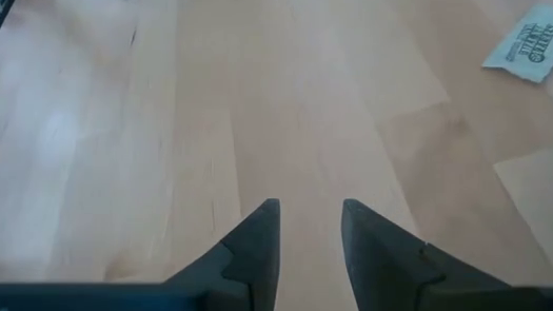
### Checking: how far is the spot at (248, 240) from my camera right now?
1. 0.048 metres
2. 0.030 metres
3. 0.077 metres
3

### distance camera the spot at (27, 196)
1. 0.271 metres
2. 0.028 metres
3. 0.059 metres
4. 0.126 metres
1

### Please tell me whether the spot at (499, 251) or the spot at (434, 151) is farther from the camera.
1. the spot at (434, 151)
2. the spot at (499, 251)
1

### Quick one: depth of the spot at (81, 160)?
1. 0.727 metres
2. 0.448 metres
3. 1.181 metres
4. 0.276 metres
4

